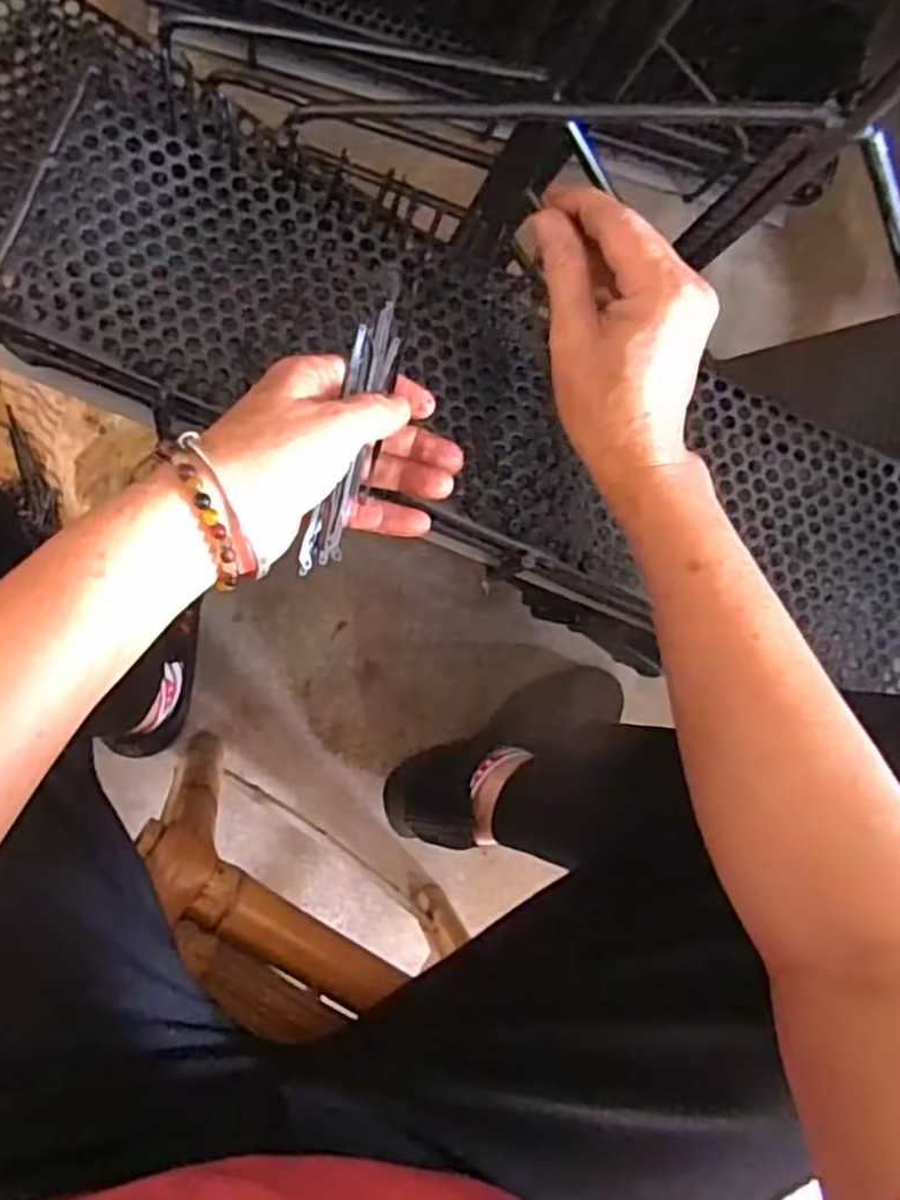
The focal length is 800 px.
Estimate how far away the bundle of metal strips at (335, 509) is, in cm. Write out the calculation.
Opposite edges: (390, 300), (321, 566)
Real size ~ 12.3 cm
Apparent size = sqrt((390 - 321)**2 + (566 - 300)**2) = 275 px
Depth = focal length * real size / apparent size = 800 * 12.3 / 275 = 35.8 cm
